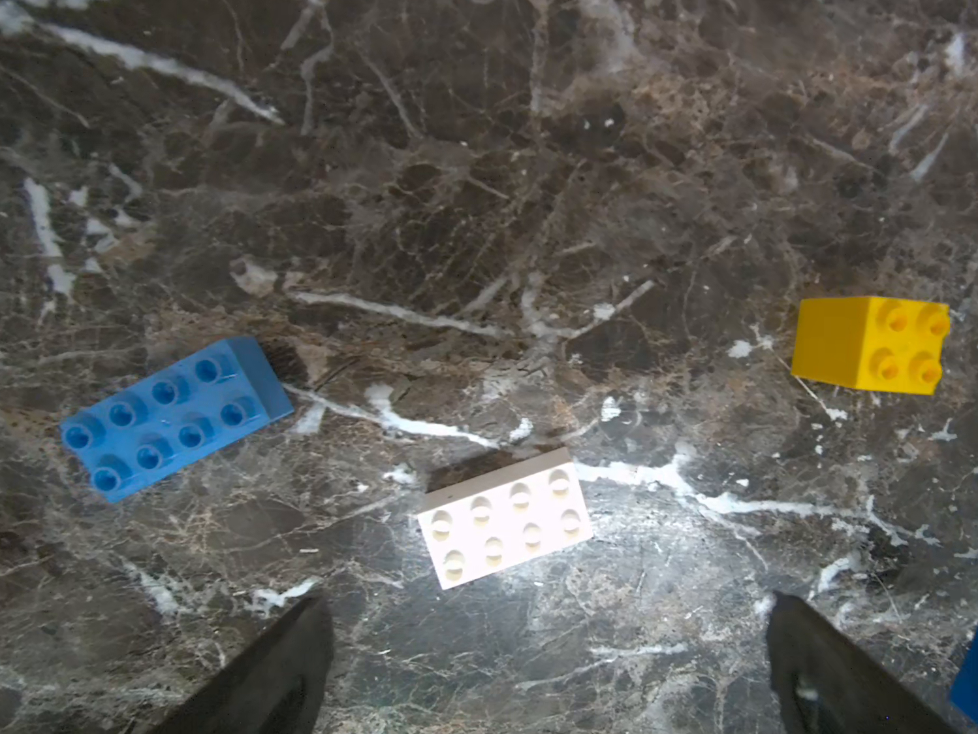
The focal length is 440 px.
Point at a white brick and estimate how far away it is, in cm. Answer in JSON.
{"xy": [504, 515], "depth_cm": 17.3}
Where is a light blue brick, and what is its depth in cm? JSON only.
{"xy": [173, 417], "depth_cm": 15.6}
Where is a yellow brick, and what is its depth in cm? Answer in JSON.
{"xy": [871, 343], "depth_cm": 15.7}
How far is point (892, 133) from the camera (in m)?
0.19
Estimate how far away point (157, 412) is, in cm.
15.5
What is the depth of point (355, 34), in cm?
16.3
